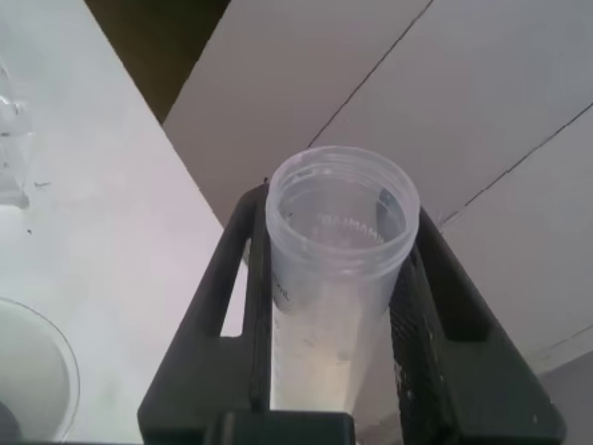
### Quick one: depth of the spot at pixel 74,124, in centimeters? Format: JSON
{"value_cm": 40.2}

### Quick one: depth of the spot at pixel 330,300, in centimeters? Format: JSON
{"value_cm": 10.3}

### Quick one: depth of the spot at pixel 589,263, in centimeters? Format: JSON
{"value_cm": 68.4}

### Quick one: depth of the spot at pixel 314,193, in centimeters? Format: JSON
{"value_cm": 12.1}

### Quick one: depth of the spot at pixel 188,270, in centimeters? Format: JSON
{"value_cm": 37.9}

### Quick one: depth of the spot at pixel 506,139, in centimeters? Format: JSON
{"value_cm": 92.0}

